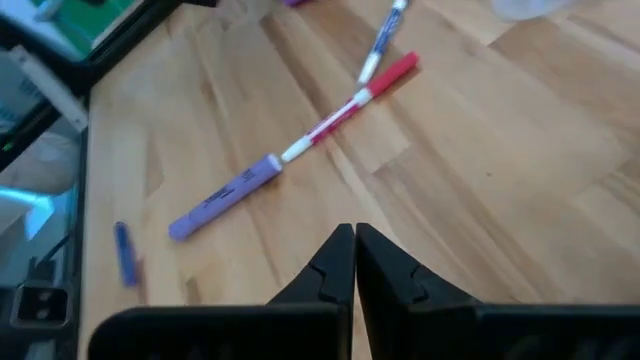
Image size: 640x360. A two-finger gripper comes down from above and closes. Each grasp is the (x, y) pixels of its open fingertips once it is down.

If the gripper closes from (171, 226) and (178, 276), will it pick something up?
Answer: No

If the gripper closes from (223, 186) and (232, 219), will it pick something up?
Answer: Yes

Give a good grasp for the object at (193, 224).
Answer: [[220, 182], [230, 229]]

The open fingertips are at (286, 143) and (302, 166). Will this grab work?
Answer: No

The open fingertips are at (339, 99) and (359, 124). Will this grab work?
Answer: Yes

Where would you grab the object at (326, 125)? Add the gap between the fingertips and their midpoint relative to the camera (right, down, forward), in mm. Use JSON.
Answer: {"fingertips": [[339, 100], [357, 123]], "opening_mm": 33, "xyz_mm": [20, -57, 269]}

